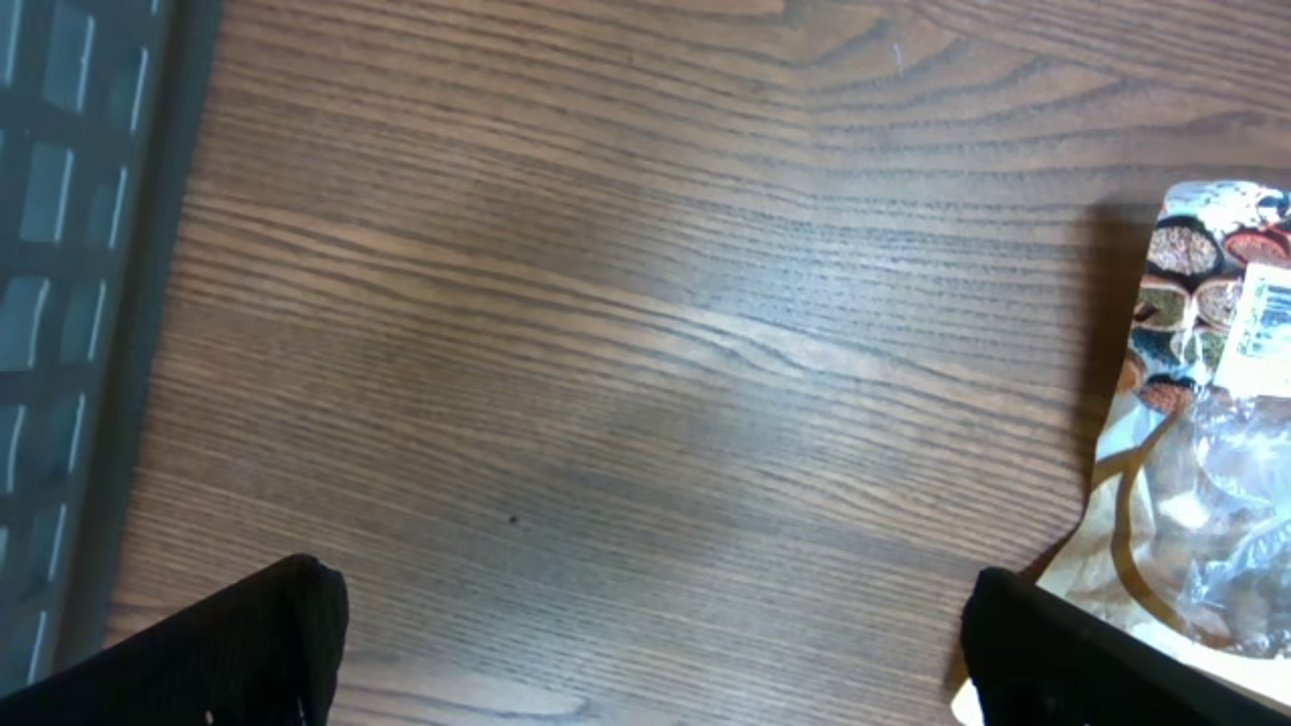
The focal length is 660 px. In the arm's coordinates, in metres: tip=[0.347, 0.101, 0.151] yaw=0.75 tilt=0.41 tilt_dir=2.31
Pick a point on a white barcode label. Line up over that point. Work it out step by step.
White barcode label: pixel (1253, 374)
Where the gripper would land: (644, 434)
Offset right in the image ≈ 0.192 m
Offset up in the image ≈ 0.027 m
Image right, in the arm's axes = (cos(yaw), sin(yaw)) = (cos(0.75), sin(0.75)) = (0.732, 0.682)
Image up, in the arm's axes = (-sin(yaw), cos(yaw)) = (-0.682, 0.732)
Move = offset right × image right + offset up × image up = 0.192 × (0.732, 0.682) + 0.027 × (-0.682, 0.732) = (0.122, 0.151) m
Target = tip + move = (0.347, 0.101) + (0.122, 0.151) = (0.469, 0.252) m
Length of the move = √(0.122² + 0.151²) = 0.194 m
Lined up before the move (within 0.02 m)? 0.194 ≥ 0.02, so no
